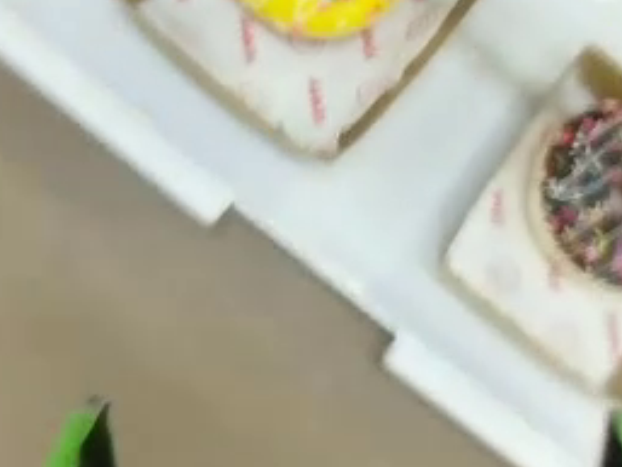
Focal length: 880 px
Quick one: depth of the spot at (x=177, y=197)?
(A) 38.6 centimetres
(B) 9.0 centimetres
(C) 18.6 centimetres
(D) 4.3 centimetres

(A) 38.6 centimetres

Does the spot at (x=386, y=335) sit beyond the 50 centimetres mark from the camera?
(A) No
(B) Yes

(A) No

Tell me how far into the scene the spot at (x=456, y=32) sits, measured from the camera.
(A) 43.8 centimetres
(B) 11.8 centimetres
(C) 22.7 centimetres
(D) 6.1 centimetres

(A) 43.8 centimetres

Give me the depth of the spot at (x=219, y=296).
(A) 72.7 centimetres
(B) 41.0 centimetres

(B) 41.0 centimetres

